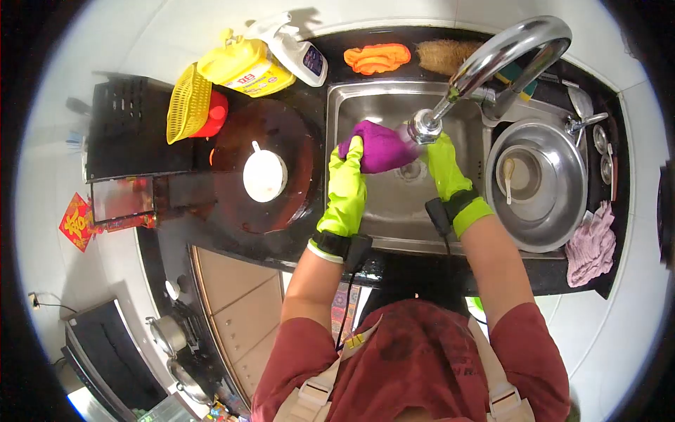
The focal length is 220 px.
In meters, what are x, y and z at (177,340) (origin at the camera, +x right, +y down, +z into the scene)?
(-0.936, 0.700, 0.777)

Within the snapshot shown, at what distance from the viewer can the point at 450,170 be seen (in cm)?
35.6

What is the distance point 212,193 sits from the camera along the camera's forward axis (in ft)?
1.943

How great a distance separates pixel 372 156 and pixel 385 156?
28 mm

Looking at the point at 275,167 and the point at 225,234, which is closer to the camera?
the point at 275,167

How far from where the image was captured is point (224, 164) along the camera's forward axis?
0.555 m

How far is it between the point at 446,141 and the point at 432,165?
0.197 ft

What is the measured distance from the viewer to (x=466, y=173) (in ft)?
1.829

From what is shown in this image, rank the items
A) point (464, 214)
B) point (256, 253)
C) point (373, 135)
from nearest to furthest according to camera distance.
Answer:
point (464, 214) → point (373, 135) → point (256, 253)

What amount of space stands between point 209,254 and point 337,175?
2.128m

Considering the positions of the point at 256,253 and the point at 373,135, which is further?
the point at 256,253

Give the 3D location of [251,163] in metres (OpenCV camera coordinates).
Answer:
(-0.204, -0.112, 0.428)

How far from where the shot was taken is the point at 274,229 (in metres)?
0.535

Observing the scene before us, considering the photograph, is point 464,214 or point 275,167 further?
point 275,167

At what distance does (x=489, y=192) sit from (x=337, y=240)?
0.386 metres

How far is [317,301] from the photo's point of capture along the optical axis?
343 mm

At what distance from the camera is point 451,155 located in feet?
1.215

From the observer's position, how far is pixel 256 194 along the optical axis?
44.2 cm

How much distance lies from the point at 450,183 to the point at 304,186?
0.304m

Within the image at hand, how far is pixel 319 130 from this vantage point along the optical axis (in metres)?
0.485

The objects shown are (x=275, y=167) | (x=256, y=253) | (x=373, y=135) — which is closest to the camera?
(x=373, y=135)

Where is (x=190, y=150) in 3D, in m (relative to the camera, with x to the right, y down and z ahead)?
(-0.559, -0.232, 0.606)

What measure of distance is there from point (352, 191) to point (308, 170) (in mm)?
148
